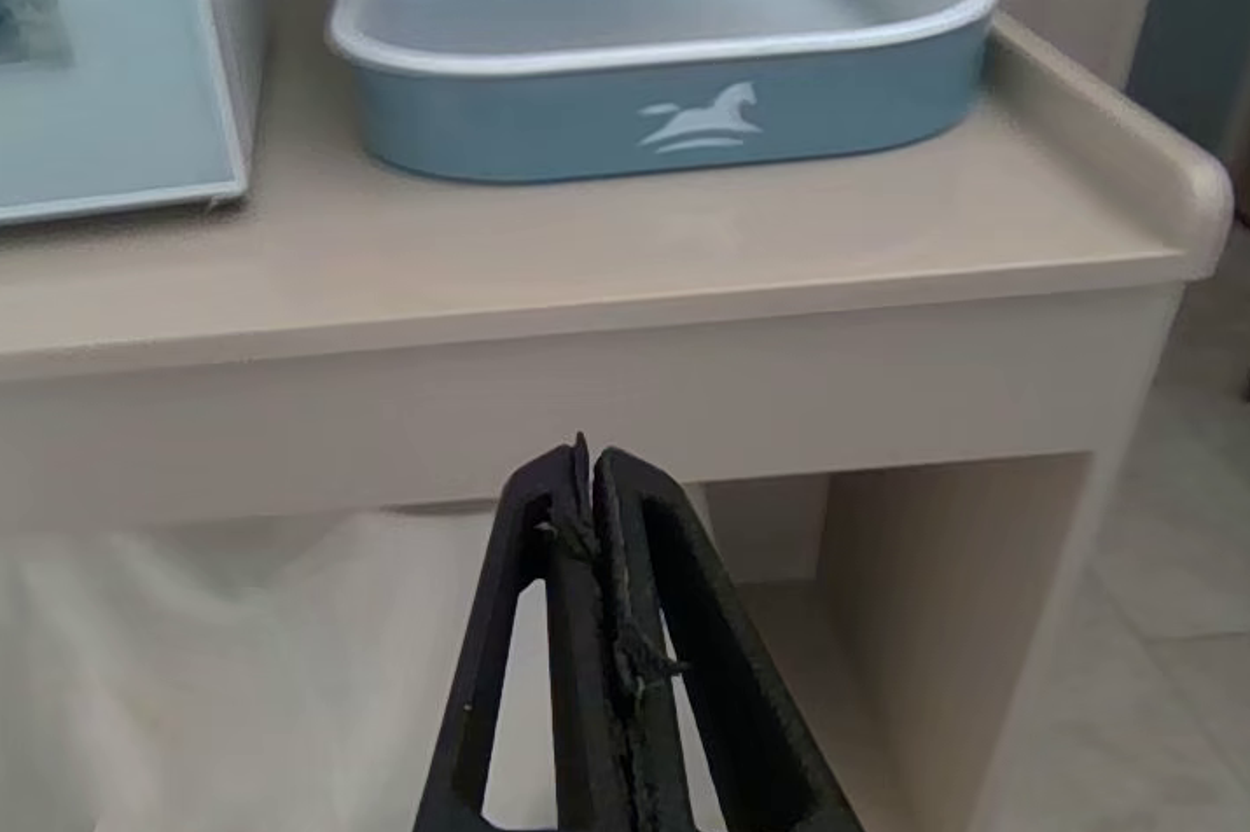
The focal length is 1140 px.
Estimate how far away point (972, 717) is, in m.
0.705
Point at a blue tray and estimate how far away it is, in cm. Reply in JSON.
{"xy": [666, 84], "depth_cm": 52.6}
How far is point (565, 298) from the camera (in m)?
0.471
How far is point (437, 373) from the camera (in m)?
0.484
